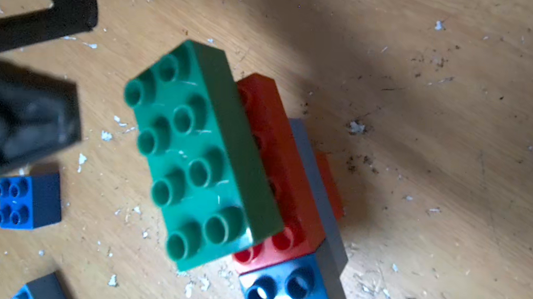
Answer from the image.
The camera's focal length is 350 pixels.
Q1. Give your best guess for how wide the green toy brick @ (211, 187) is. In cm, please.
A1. 3.6 centimetres.

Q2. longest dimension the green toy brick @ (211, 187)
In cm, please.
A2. 6.1 centimetres.

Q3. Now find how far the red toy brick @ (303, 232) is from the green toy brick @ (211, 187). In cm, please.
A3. 3.3 centimetres.

